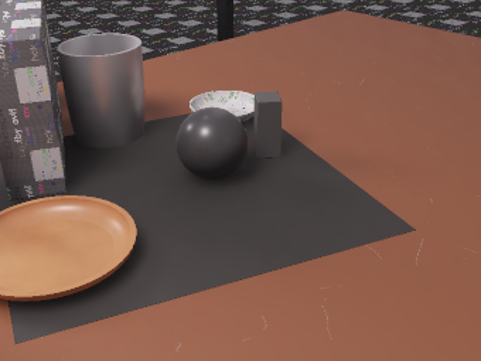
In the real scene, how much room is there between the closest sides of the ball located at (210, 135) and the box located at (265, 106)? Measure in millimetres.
around 22 mm
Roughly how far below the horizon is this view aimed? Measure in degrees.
around 29 degrees
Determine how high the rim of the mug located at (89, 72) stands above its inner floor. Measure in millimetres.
around 95 mm
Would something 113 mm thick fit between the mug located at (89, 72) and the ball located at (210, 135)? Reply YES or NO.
NO
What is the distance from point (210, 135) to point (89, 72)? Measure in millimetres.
around 150 mm
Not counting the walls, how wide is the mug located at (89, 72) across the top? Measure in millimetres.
around 79 mm
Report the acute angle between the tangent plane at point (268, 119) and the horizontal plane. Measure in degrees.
around 90 degrees
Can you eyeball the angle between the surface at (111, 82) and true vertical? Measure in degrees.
around 1 degree
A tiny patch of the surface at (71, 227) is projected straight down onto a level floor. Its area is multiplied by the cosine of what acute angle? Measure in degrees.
around 0 degrees
